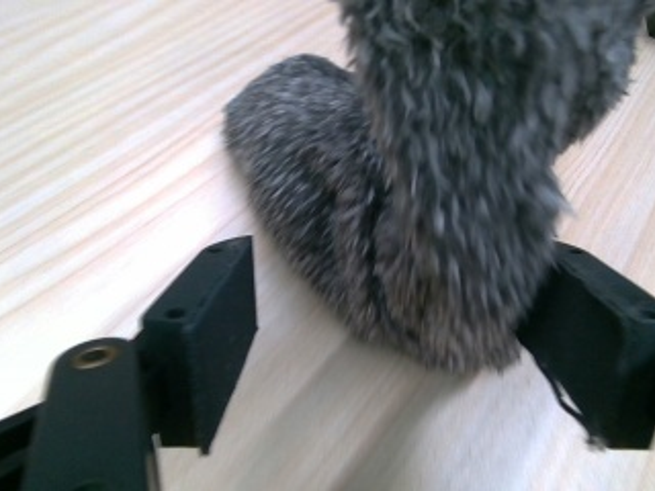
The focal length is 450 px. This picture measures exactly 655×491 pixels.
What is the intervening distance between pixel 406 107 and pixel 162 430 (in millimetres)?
65

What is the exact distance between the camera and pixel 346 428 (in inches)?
4.98

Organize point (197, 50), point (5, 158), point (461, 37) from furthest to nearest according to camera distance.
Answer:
point (197, 50) > point (5, 158) > point (461, 37)

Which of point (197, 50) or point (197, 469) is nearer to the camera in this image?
point (197, 469)

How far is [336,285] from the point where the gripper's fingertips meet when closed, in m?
0.03

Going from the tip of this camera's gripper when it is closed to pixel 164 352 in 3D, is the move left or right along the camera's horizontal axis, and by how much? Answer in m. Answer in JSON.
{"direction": "left", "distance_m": 0.041}

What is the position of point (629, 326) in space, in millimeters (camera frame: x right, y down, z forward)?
(46, 12, 64)

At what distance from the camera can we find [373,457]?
0.12m

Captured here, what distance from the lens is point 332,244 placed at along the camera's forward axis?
5.28 inches

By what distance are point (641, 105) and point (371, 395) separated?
0.714 ft

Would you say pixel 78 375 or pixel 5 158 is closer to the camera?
pixel 78 375

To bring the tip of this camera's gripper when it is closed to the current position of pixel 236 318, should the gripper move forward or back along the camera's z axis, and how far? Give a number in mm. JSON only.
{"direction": "back", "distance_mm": 22}

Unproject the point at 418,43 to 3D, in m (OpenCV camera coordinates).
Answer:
(0.013, -0.028, 0.060)

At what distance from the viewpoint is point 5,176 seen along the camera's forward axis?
16.3 cm

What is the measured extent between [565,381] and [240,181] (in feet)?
0.43

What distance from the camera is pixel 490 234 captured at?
0.226ft

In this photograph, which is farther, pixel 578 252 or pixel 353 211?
pixel 353 211

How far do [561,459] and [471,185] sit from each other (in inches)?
4.15

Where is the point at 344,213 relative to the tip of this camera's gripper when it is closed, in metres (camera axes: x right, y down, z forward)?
(-0.011, -0.016, 0.009)

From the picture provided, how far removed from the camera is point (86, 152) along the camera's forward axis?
0.17 meters

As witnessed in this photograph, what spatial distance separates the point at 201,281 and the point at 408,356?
0.262 feet

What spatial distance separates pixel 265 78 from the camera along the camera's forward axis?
171 millimetres

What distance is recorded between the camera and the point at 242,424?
125 millimetres

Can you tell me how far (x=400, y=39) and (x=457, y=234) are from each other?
3.3 cm

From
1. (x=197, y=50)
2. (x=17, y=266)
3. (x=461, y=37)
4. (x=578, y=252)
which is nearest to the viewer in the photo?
(x=461, y=37)

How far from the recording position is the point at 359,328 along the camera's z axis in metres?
0.14

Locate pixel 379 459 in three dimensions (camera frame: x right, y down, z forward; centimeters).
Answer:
(1.5, 6.0, 12.3)
